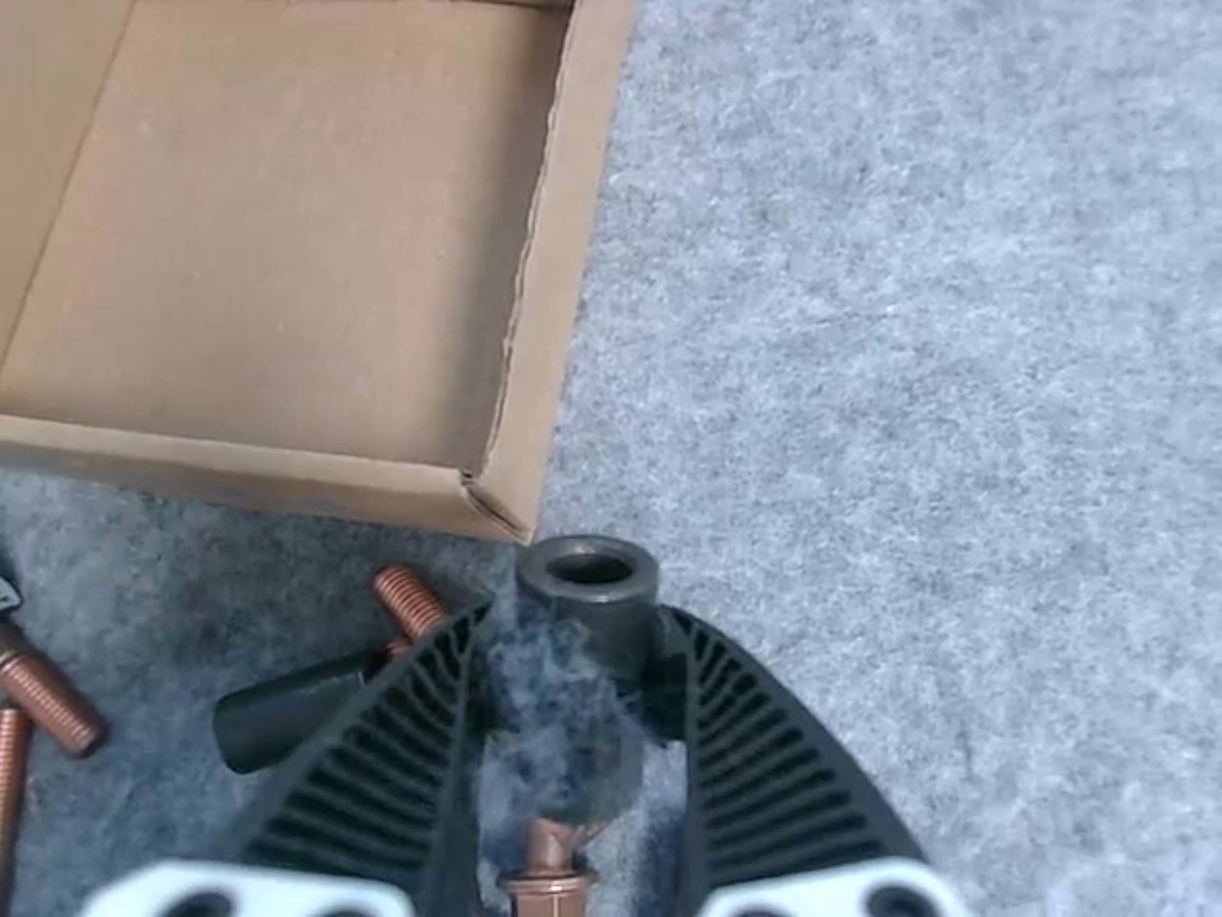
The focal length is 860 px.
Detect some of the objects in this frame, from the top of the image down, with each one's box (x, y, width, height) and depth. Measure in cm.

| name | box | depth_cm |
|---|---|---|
| cardboard box | [0, 0, 632, 539] | 22.4 |
| copper bolt | [372, 564, 73, 78] | 19.3 |
| copper bolt | [0, 621, 107, 136] | 19.7 |
| copper bolt | [0, 707, 32, 208] | 19.8 |

